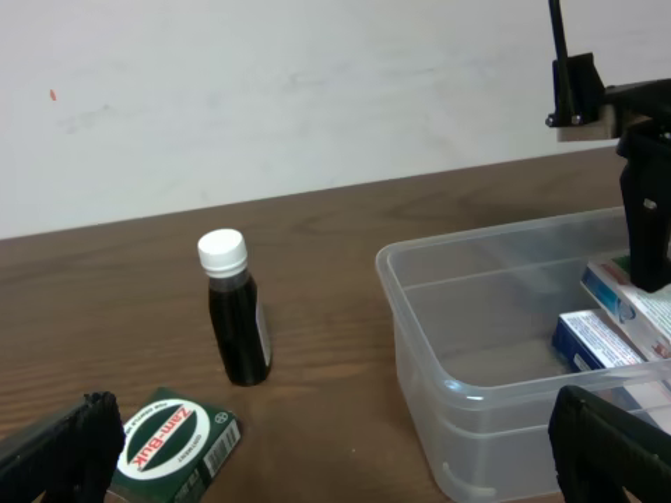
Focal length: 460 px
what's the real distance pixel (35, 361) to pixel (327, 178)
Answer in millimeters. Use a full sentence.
The estimated distance from pixel (327, 178) to pixel (35, 361) is 394 millimeters.
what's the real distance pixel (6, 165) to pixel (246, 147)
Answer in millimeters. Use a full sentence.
The estimated distance from pixel (246, 147) to pixel (6, 165) is 287 millimeters.
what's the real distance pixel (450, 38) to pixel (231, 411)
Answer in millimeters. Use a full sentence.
The estimated distance from pixel (231, 411) to pixel (450, 38) is 504 millimeters.
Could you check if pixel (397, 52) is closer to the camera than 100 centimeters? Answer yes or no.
yes
